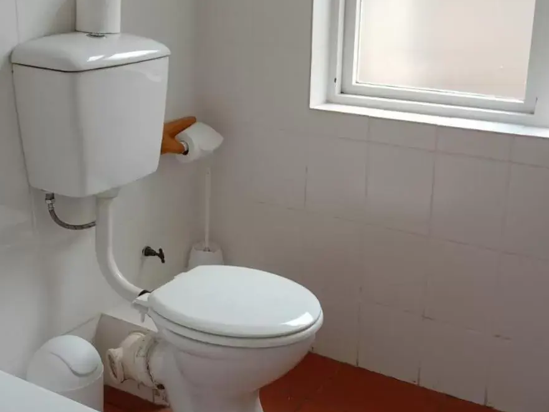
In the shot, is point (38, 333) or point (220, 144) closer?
point (38, 333)

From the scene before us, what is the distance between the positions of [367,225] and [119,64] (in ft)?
2.85

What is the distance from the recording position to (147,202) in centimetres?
231

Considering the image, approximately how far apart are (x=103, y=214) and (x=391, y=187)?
0.80 meters

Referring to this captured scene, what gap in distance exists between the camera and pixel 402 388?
2.31 m

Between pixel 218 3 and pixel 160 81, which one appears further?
pixel 218 3

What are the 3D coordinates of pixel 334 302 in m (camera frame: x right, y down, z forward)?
(0.18, 0.29, 2.39)

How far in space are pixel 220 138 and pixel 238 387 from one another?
2.74 ft

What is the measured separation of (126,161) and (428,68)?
3.00 ft

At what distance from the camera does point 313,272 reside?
240cm

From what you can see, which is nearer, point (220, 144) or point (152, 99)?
point (152, 99)

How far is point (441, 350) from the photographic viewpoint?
7.38ft

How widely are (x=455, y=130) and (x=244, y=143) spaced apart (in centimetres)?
67

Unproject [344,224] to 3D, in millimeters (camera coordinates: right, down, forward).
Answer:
(204, 53, 2303)

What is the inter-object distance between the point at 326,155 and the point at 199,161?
445mm

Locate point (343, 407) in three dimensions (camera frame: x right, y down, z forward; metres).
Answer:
(0.19, 0.56, 2.22)

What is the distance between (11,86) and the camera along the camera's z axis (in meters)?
1.80

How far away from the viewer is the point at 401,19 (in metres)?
2.25

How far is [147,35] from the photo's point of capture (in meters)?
2.16

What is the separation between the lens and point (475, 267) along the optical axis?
2.13m

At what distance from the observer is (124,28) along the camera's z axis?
208cm
